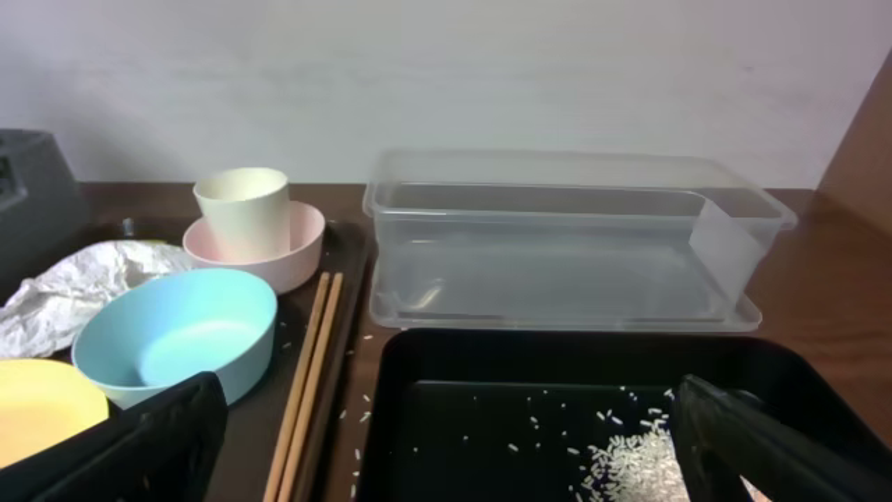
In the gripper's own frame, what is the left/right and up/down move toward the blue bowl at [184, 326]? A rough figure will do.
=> It's 20 cm to the left and 12 cm down.
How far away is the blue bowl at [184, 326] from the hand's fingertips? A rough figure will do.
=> 32 cm away.
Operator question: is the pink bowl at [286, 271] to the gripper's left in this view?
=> Yes.
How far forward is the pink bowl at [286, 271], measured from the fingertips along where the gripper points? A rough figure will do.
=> Still 27 cm.
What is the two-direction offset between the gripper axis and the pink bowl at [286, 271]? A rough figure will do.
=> To center the pink bowl at [286, 271] on the tool axis, the gripper moves 13 cm to the left and 10 cm down.
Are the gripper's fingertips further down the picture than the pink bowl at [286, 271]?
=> Yes.
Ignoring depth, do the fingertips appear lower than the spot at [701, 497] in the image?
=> No.
